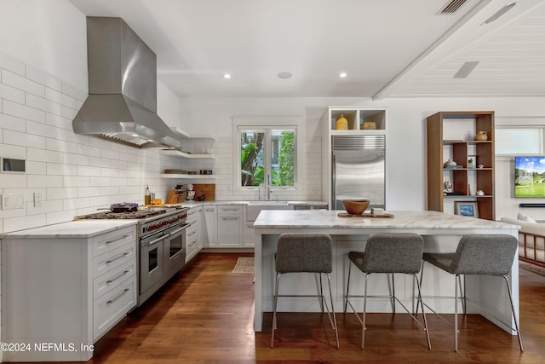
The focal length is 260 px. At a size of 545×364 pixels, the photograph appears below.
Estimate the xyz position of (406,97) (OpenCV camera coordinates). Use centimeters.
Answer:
(260, -163, 500)

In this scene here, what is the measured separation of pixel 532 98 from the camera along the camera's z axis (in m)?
4.88

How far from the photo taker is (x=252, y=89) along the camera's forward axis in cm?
471

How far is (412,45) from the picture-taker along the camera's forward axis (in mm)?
3180

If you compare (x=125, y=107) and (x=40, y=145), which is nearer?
(x=40, y=145)

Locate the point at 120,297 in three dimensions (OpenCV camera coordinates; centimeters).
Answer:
(-131, 100, 222)

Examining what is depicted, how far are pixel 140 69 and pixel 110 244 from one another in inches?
81.1

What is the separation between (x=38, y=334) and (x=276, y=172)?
4.10m

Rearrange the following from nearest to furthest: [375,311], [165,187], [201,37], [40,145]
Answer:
[40,145] < [375,311] < [201,37] < [165,187]

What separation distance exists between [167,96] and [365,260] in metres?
4.24

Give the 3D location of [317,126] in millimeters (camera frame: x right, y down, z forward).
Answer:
(902, -1117, 5203)

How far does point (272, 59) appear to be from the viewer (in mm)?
3545

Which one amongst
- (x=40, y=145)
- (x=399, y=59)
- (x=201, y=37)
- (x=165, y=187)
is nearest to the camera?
(x=40, y=145)

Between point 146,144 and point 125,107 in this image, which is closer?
point 125,107

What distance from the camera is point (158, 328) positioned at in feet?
7.57

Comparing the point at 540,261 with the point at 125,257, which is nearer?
the point at 125,257

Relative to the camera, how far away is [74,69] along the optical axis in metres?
2.47

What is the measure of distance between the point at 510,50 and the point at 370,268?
3.64m

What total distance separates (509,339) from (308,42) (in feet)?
11.4

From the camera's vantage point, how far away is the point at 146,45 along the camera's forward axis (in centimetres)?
314

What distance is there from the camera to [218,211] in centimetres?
464

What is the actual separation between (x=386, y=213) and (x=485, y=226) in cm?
82

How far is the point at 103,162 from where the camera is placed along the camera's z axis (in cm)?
286
